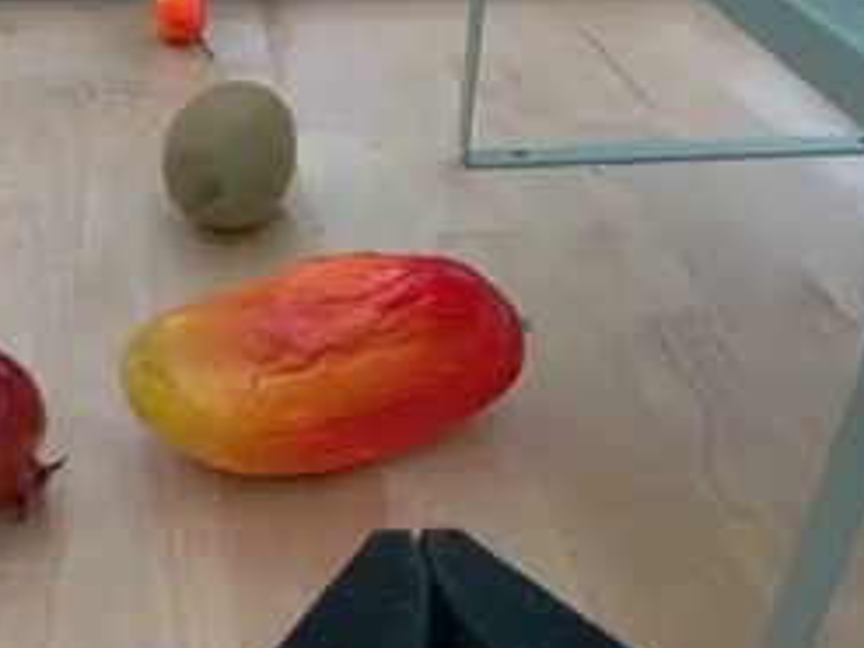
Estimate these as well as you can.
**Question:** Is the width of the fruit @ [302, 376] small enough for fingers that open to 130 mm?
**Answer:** yes

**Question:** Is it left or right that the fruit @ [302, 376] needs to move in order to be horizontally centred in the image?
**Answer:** right

